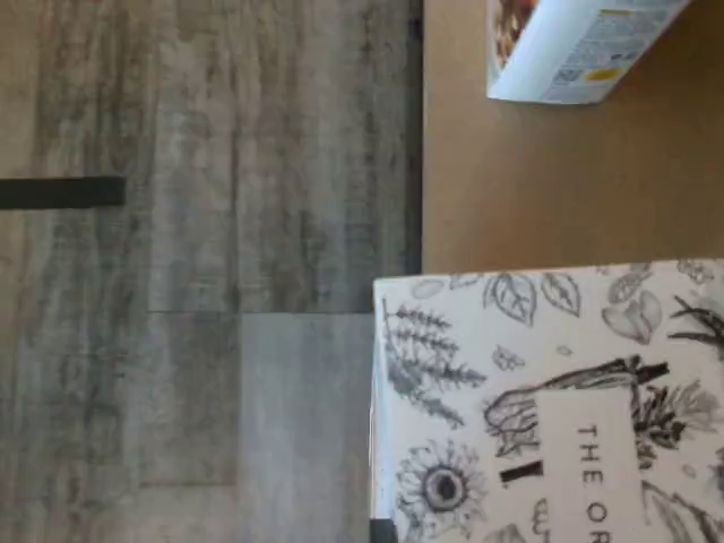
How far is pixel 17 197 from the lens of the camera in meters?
0.402

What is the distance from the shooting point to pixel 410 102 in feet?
1.386

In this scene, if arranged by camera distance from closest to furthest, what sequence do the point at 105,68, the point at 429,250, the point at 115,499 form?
the point at 429,250 < the point at 115,499 < the point at 105,68

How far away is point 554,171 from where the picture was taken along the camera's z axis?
1.119 feet

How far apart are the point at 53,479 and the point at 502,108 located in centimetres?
31.3

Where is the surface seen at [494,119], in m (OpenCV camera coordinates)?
(0.062, -0.083, 0.344)

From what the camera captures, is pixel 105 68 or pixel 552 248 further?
pixel 105 68

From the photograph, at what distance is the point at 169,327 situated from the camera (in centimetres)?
39.4

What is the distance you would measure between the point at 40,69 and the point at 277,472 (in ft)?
0.917

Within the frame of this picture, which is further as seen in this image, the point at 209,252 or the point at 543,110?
the point at 209,252

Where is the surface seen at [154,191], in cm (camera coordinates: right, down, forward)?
(-12.9, -5.5, 40.6)

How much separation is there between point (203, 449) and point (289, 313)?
3.53 inches

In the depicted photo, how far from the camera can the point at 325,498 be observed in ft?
1.261

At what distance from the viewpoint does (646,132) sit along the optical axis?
346 millimetres

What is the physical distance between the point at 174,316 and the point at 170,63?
155 millimetres

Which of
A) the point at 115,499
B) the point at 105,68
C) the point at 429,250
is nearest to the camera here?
the point at 429,250

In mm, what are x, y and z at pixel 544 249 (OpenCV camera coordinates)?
(85, -17, 335)

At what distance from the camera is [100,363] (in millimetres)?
389

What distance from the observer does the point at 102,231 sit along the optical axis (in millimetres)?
401

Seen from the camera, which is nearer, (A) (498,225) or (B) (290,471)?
(A) (498,225)

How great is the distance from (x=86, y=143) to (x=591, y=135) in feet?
0.943

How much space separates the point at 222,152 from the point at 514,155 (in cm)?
17.6

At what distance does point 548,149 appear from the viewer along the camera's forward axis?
34.3 cm
